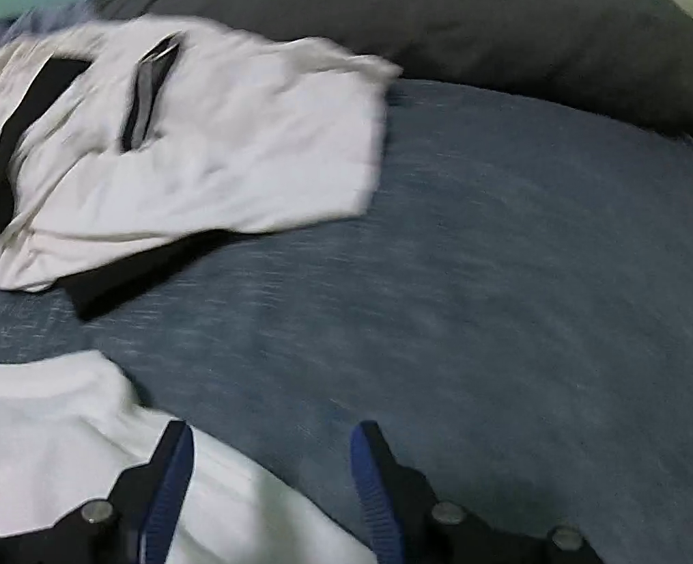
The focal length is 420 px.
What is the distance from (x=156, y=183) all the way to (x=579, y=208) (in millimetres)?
313

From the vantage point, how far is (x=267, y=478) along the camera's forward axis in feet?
0.496

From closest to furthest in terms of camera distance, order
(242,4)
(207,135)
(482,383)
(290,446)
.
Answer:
1. (290,446)
2. (482,383)
3. (207,135)
4. (242,4)

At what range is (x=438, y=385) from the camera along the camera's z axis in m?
0.190

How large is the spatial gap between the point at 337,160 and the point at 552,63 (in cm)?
29.1

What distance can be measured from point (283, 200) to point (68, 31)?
14.24 inches

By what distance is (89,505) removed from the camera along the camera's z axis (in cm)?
6.5

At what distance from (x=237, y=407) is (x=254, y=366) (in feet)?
0.074

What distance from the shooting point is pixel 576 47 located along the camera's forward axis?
0.356 meters

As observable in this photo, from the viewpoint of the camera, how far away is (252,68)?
341mm

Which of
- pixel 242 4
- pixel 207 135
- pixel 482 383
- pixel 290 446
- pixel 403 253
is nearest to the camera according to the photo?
pixel 290 446

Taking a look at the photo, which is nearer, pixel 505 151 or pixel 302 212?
pixel 302 212

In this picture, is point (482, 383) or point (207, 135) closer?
point (482, 383)

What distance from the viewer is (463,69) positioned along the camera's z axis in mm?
400

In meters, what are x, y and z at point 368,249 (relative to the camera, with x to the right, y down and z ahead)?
(0.013, -0.019, 0.253)

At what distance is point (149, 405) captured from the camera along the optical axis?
17.8 cm

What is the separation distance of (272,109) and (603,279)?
0.932ft

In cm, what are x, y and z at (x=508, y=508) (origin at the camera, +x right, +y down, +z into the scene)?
(7.2, 9.0, 14.9)

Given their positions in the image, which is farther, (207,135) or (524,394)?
(207,135)

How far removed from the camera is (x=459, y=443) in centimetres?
17.0

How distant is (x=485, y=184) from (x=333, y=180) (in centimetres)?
11.5

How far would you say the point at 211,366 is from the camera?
0.195 metres

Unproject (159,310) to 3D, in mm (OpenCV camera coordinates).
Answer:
(-104, 15, 219)
